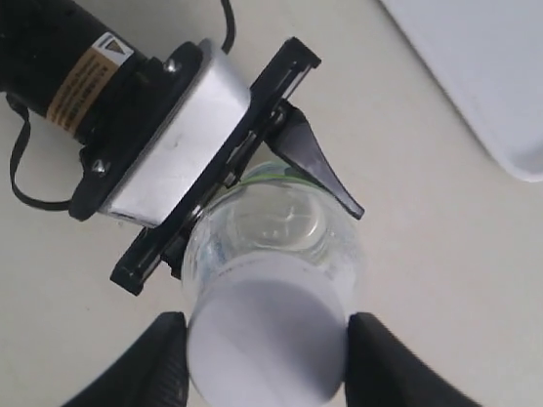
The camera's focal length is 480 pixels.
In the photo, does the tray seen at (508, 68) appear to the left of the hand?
Nope

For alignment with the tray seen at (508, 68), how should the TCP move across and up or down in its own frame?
Right: 18.1 centimetres, up: 5.0 centimetres

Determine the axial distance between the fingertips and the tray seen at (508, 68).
26.7 centimetres

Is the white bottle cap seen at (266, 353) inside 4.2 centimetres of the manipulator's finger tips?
Yep

